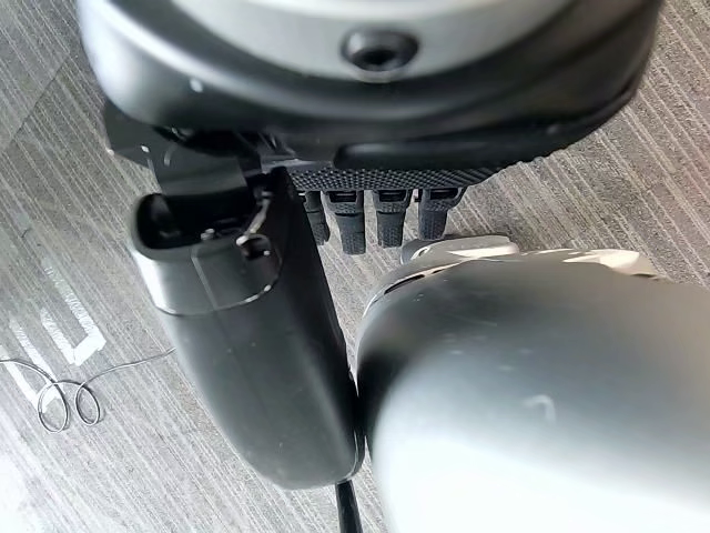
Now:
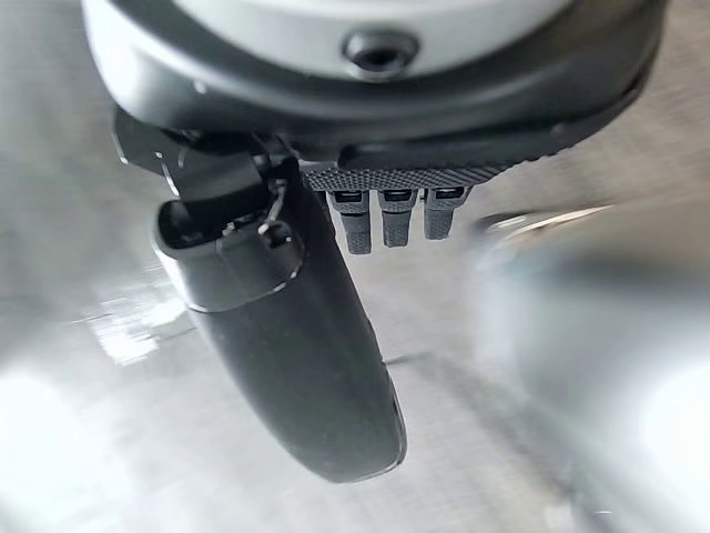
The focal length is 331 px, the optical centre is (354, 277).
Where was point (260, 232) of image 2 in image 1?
moved
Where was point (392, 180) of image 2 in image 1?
on the gripper
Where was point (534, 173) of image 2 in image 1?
hidden
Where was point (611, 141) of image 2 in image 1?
[516, 171]
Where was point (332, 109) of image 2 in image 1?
on the gripper
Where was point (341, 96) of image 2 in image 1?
on the gripper
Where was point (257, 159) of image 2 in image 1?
on the gripper
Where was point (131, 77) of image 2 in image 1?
on the gripper
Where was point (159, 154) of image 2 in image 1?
on the gripper
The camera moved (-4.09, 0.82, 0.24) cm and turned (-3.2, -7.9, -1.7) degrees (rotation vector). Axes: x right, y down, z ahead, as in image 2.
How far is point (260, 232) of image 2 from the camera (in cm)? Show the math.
Match in image 1: it moved, so can't triangulate
Estimated depth ≈ 5.7 cm
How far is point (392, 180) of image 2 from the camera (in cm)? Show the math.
Match in image 1: it moves with the camera, so can't triangulate
Estimated depth ≈ 8.9 cm
